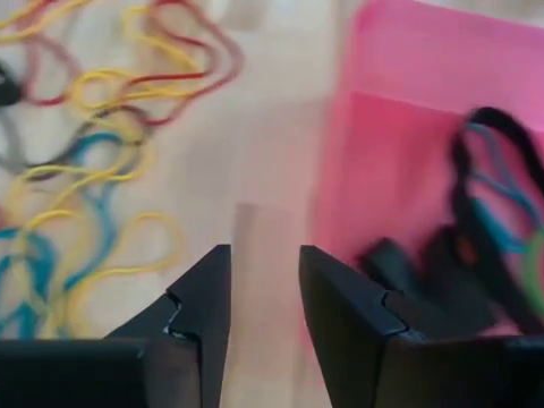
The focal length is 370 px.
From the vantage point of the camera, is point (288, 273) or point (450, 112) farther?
point (450, 112)

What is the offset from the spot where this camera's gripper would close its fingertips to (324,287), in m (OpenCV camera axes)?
(0.012, 0.002, -0.022)

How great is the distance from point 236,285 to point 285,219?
0.155 ft

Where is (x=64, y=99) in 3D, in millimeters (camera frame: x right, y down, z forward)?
(-133, -67, 224)

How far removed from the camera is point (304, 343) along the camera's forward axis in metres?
0.197

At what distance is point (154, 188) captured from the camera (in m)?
0.213

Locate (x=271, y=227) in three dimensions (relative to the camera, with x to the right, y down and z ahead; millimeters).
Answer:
(-1, 13, 216)

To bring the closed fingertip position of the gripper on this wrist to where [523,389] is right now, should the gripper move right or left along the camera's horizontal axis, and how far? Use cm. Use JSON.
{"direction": "right", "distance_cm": 2.5}

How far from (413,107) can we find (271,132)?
9.9 cm

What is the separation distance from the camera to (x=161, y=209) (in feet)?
0.688

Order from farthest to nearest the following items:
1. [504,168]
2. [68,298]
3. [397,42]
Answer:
[504,168], [397,42], [68,298]

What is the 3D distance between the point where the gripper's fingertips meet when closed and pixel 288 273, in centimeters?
10.1

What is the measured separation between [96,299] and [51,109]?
12.4cm

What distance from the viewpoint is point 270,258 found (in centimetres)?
20.9

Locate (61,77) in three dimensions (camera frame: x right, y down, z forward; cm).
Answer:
(-13.7, -8.3, 22.8)

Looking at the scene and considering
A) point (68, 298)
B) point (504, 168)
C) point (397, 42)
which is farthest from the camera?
point (504, 168)

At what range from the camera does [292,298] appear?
20.4 cm

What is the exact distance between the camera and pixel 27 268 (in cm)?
18.7

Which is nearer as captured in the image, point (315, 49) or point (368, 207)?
point (368, 207)

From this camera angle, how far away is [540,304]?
0.717 feet

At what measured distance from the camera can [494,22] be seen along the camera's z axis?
0.199 meters

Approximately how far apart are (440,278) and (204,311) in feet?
0.523

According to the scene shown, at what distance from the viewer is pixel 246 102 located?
24.1 centimetres

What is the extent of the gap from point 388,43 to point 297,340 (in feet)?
0.568

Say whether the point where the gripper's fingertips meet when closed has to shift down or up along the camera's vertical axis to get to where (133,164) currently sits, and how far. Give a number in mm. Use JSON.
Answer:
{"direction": "up", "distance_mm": 41}

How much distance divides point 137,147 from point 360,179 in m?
0.138

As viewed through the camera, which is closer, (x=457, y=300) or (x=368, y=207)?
(x=457, y=300)
